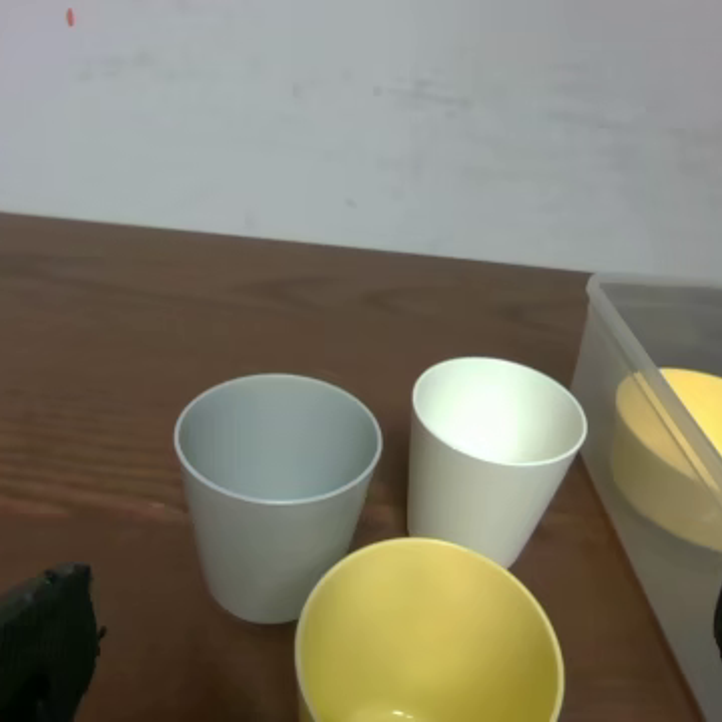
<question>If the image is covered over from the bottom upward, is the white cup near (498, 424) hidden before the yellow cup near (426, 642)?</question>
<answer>No.</answer>
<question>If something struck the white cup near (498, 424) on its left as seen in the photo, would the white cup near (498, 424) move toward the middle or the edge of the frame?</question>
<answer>The edge.</answer>
